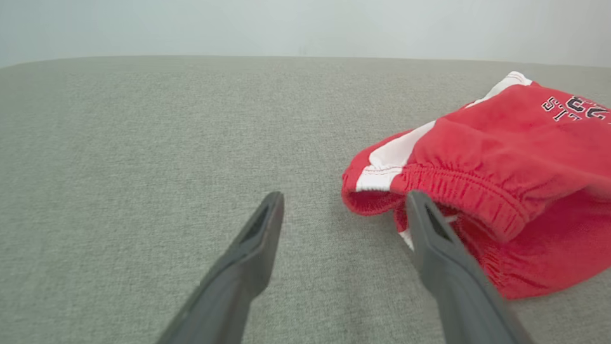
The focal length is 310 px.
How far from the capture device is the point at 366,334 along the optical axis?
148mm

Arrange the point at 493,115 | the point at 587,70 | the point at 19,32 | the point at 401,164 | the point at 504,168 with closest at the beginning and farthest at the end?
the point at 504,168 < the point at 401,164 < the point at 493,115 < the point at 587,70 < the point at 19,32

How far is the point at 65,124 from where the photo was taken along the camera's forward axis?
26.3cm

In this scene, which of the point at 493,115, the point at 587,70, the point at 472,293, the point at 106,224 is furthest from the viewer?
the point at 587,70

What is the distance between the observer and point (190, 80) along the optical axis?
0.323 m

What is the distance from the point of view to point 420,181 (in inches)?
5.56

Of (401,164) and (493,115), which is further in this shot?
(493,115)

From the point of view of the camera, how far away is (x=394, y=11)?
0.573 m

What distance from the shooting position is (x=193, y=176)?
21.5 centimetres

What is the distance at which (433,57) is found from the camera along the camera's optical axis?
639mm

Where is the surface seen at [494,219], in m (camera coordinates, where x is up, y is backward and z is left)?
(-0.021, -0.128, -0.083)

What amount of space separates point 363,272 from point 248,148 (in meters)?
0.124

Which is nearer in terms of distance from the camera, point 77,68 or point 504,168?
point 504,168

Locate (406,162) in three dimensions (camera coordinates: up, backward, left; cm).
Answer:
(0.5, -16.1, -5.3)

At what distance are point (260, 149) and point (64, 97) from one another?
0.203m

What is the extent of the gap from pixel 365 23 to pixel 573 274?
0.554m

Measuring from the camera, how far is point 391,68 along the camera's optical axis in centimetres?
36.9

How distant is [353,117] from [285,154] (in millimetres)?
77

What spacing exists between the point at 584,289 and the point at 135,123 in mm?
334

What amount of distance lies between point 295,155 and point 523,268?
0.523ft

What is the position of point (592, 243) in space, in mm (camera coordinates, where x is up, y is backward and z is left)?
(-42, -158, -165)

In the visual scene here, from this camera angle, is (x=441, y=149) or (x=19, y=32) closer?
(x=441, y=149)

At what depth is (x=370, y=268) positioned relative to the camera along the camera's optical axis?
16.9 centimetres
